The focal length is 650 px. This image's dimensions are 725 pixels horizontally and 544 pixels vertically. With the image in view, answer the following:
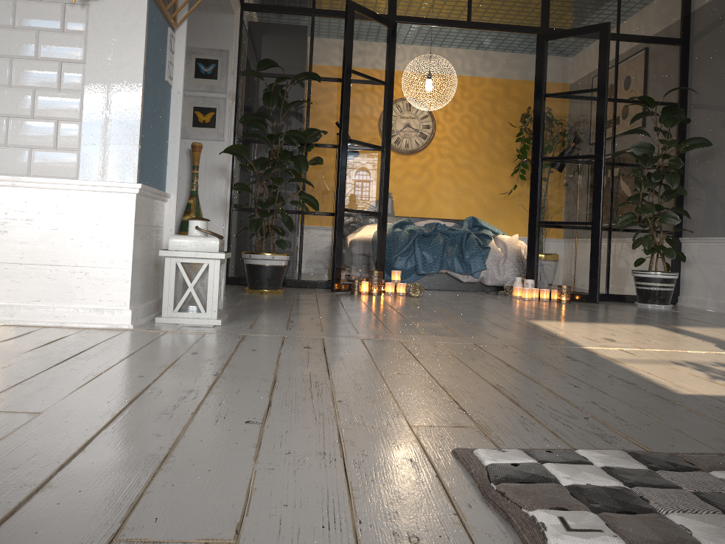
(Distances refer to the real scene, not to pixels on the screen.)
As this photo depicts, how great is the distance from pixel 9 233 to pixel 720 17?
5.51m

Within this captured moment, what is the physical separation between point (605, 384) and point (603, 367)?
0.32 meters

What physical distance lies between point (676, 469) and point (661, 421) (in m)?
0.45

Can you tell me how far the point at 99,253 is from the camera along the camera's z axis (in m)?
2.68

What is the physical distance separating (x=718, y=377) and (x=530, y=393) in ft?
2.76

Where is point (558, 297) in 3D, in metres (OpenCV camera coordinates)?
(1.59, 0.20, 5.32)

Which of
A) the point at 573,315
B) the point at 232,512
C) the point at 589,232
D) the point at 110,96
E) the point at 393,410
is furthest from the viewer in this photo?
the point at 589,232

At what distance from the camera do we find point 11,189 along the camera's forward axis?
8.65 feet

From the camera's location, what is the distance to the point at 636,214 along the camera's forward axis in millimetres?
5760

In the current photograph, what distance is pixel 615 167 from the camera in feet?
18.8

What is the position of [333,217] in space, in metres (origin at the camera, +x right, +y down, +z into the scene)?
(-0.25, -0.46, 5.53)

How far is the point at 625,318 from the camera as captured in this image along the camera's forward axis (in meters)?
4.28

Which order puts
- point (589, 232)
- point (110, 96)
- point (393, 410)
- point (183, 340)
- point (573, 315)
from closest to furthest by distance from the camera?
point (393, 410) → point (183, 340) → point (110, 96) → point (573, 315) → point (589, 232)

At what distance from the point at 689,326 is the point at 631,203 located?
1743mm

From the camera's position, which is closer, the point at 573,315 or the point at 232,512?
the point at 232,512

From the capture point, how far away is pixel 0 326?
2584 millimetres

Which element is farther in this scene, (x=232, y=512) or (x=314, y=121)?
(x=314, y=121)

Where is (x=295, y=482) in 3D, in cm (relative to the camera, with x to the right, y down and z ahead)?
(-11, 34, 109)

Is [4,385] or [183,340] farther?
[183,340]

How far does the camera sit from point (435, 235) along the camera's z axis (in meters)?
6.27

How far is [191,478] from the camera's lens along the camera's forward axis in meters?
1.08

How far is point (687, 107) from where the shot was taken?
574 cm

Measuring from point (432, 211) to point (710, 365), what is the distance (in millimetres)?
5903
